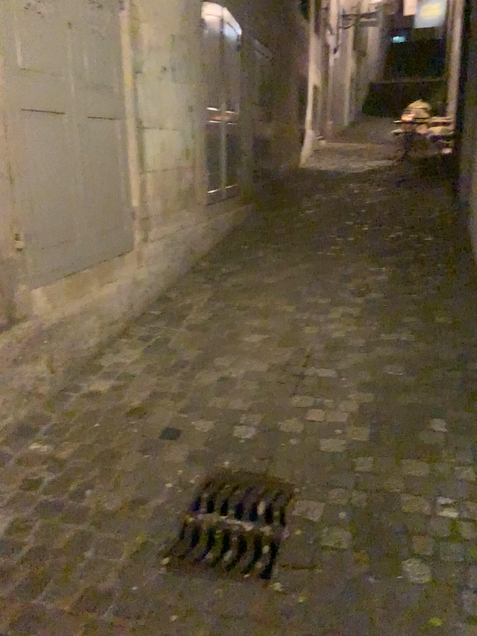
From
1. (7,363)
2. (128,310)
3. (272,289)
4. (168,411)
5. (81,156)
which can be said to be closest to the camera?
(7,363)

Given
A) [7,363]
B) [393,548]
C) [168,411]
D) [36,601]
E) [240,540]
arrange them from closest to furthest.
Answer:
[36,601] → [393,548] → [240,540] → [7,363] → [168,411]

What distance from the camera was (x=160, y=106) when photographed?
157 inches

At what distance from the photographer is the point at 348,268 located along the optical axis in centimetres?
461

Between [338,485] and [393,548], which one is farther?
[338,485]

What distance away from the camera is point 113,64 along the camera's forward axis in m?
3.20

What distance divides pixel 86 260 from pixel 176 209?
1494 millimetres

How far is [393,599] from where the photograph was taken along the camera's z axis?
1645 mm

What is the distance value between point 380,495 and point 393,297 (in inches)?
83.6

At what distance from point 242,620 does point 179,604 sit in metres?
0.20

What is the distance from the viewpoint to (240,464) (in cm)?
232

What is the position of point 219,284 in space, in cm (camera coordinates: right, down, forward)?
(-15, -26, 431)

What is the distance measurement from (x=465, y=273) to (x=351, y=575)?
3.15 metres

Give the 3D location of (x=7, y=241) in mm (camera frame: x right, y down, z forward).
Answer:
(-992, -327, 2404)

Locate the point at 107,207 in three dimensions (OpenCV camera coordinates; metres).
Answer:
(-0.77, -0.65, 3.30)

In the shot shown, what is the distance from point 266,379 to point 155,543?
120 centimetres

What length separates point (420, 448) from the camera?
7.63 feet

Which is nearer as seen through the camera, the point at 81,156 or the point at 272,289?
the point at 81,156

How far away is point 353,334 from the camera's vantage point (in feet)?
11.2

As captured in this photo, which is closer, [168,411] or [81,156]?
[168,411]

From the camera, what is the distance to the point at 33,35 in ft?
8.01

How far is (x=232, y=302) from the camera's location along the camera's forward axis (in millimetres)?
3964

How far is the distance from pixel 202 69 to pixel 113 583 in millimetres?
4411
